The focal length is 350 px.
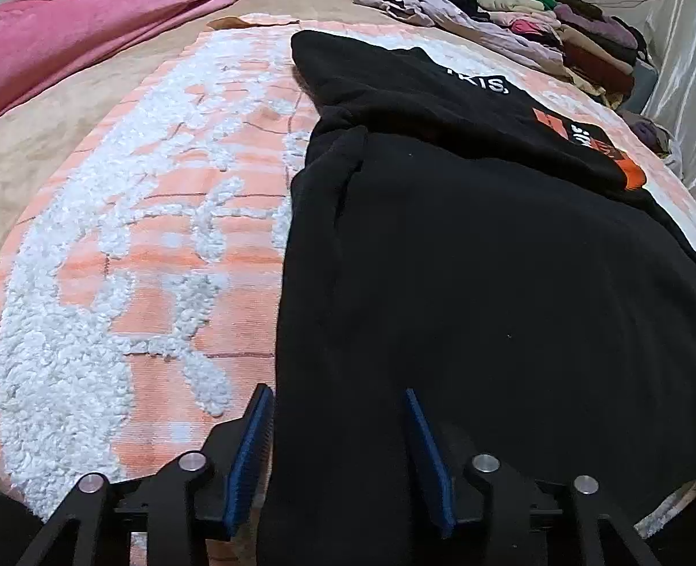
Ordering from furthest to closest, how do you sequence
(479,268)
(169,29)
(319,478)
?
(169,29), (479,268), (319,478)

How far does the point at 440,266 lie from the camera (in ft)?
0.45

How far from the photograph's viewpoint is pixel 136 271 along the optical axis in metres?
0.12

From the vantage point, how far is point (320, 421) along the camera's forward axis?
3.81 inches

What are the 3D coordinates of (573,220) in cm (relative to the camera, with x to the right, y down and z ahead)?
(12.8, -3.8, 16.9)

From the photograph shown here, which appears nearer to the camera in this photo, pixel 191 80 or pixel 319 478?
pixel 319 478

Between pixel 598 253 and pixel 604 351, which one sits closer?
pixel 604 351

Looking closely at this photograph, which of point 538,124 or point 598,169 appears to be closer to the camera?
point 598,169

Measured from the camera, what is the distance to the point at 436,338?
120mm

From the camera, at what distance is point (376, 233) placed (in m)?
0.14

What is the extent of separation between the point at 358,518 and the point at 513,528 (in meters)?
0.05

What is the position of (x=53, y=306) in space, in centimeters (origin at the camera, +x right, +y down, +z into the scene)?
(-12.0, 0.7, 10.6)

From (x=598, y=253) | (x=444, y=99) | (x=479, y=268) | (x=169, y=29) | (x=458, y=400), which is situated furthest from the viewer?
(x=169, y=29)

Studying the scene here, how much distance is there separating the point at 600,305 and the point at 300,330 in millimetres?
144

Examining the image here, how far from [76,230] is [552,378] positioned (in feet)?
0.71

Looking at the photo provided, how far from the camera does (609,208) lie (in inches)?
9.17

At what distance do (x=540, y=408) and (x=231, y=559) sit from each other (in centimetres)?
12.0

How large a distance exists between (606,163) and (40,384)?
431 millimetres

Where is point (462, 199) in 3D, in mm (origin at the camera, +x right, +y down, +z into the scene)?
(54, -40, 157)

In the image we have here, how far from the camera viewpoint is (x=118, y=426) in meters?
0.09

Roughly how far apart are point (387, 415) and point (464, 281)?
0.203ft

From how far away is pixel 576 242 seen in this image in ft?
0.52

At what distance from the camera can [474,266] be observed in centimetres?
13.9
